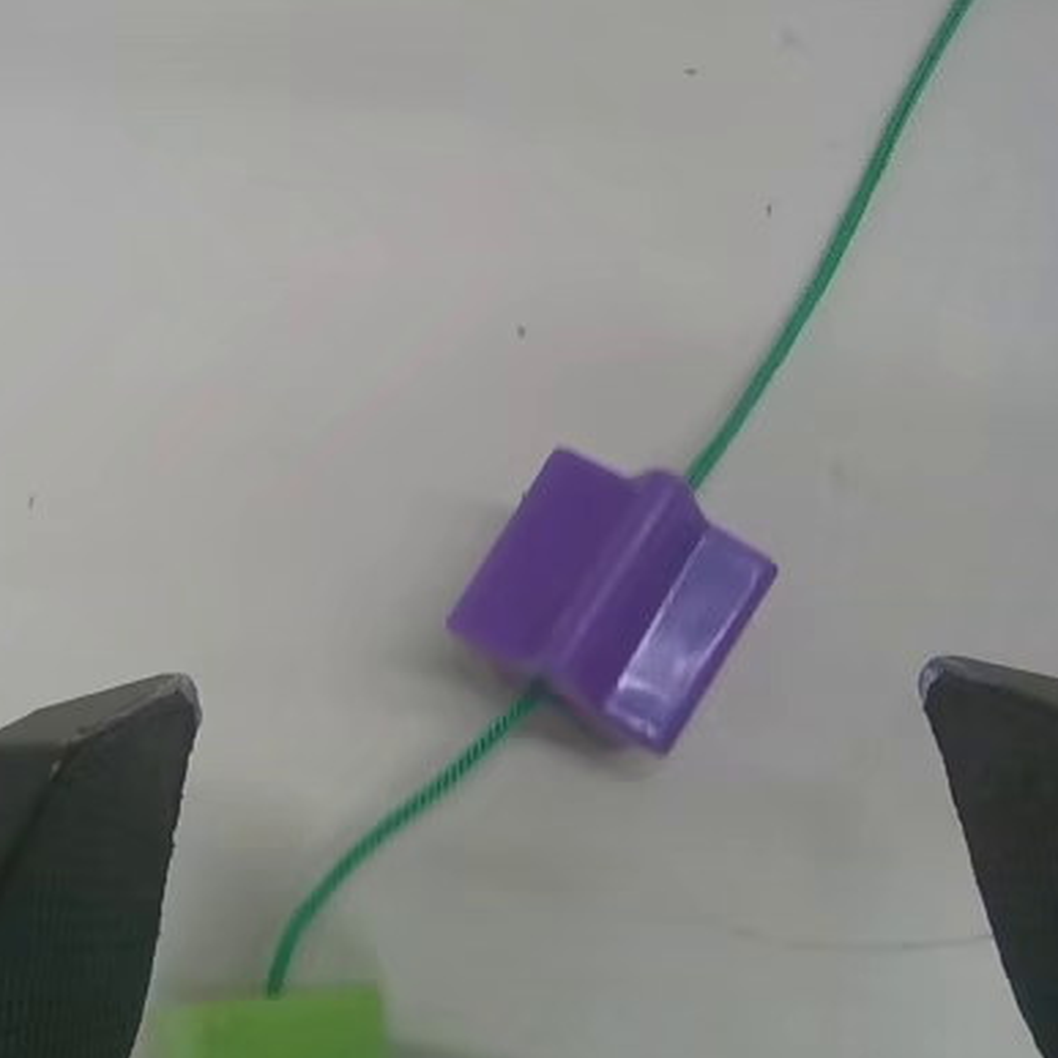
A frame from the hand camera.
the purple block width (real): 3.2 cm
